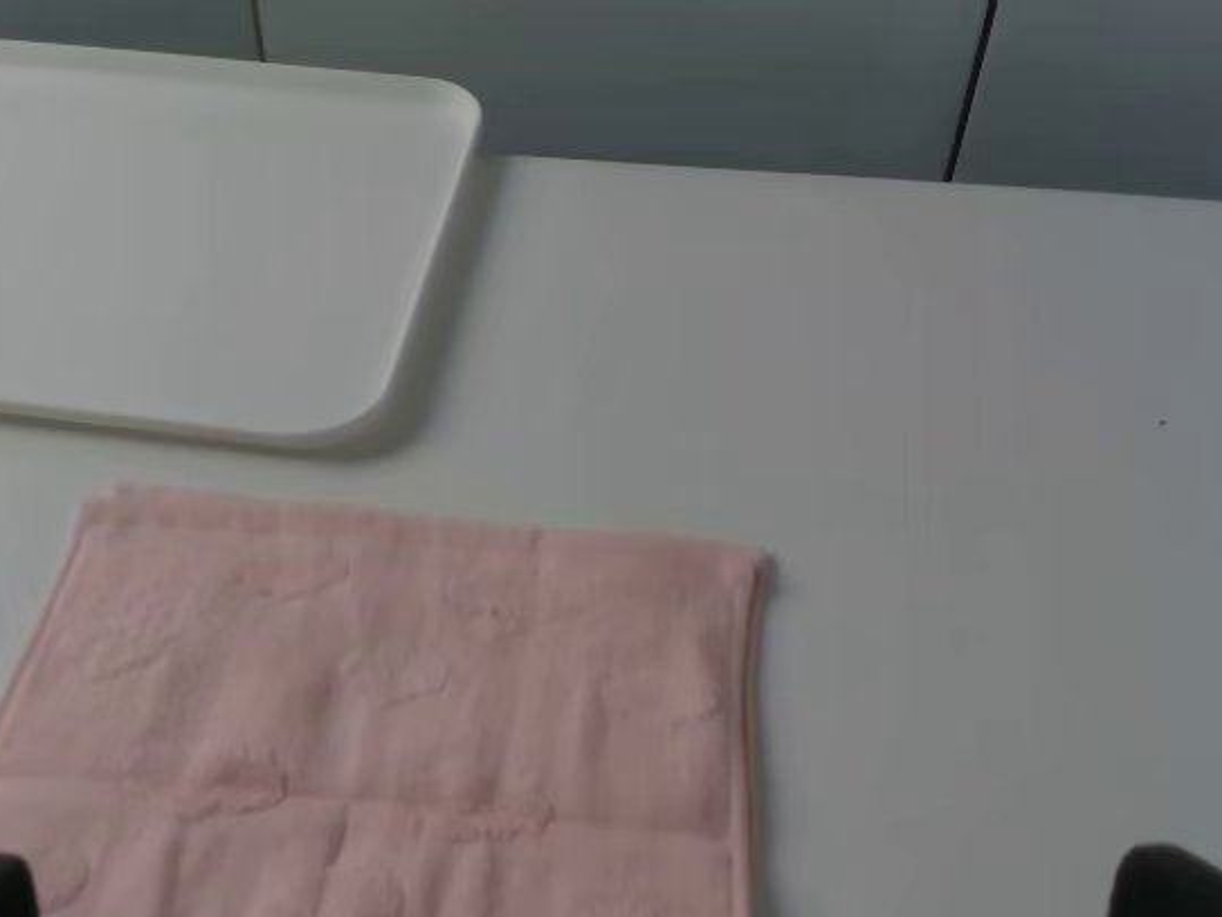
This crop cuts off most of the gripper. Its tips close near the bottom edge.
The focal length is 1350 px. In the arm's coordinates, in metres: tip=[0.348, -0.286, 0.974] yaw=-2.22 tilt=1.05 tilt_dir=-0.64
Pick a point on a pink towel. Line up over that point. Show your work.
Pink towel: pixel (414, 742)
Spot straight below the gripper: below the picture
Error right in the picture ~ -0.046 m
Error up in the picture ~ 0.165 m
Picture right, in the arm's axes = (cos(yaw), sin(yaw)) = (cos(-2.22), sin(-2.22)) = (-0.605, -0.797)
Picture up, in the arm's axes = (-sin(yaw), cos(yaw)) = (0.797, -0.605)
Move = error right * picture right + error up * picture up = -0.046 * (-0.605, -0.797) + 0.165 * (0.797, -0.605) = (0.159, -0.063) m
Goal = tip + move = (0.348, -0.286) + (0.159, -0.063) = (0.507, -0.349) m
Length of the move = sqrt(0.159**2 + (-0.063)**2) = 0.171 m
Lined up before the move (within 0.02 m)? 0.171 >= 0.02, so no
